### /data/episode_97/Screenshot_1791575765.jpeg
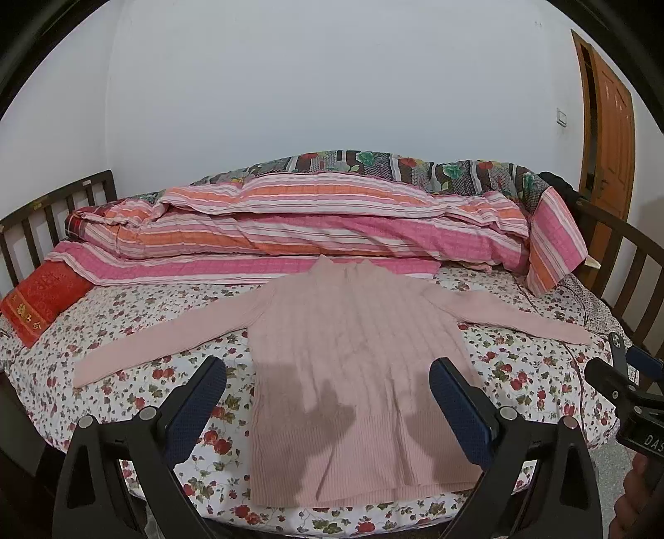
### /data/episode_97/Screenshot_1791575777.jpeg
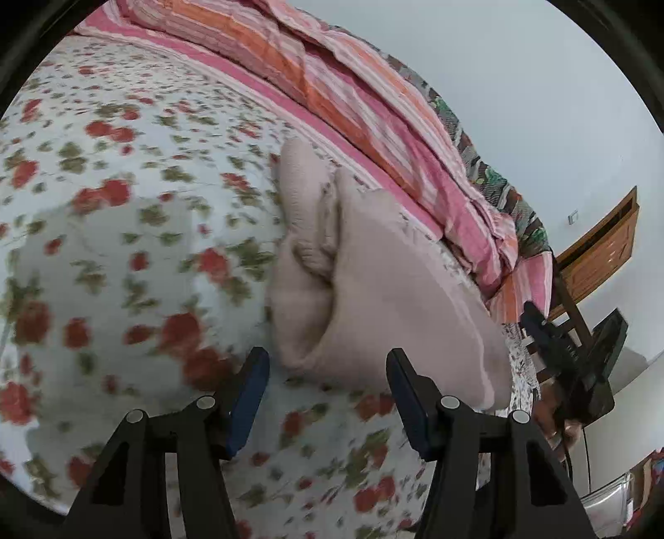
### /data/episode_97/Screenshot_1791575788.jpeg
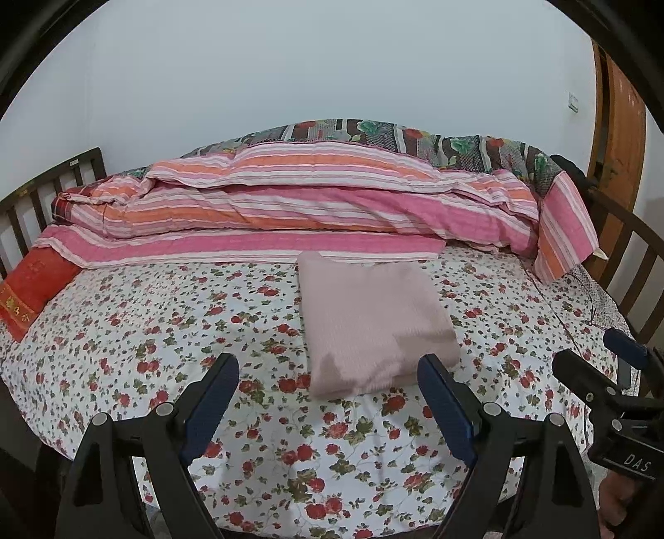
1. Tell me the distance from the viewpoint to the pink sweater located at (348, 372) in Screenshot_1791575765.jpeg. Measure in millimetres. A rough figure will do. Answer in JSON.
{"value_mm": 352}
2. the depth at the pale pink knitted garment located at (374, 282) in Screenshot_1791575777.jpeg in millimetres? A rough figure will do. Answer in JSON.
{"value_mm": 143}
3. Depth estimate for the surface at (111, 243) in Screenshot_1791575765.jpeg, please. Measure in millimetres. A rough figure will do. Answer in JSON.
{"value_mm": 580}
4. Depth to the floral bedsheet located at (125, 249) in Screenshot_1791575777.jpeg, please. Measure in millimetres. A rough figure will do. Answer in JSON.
{"value_mm": 83}
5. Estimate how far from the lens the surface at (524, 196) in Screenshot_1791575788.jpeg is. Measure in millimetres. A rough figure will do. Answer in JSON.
{"value_mm": 512}
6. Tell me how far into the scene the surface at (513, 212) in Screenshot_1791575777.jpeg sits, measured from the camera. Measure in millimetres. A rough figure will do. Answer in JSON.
{"value_mm": 633}
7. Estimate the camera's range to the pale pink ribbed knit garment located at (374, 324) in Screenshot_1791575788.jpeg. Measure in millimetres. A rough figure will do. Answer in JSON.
{"value_mm": 326}
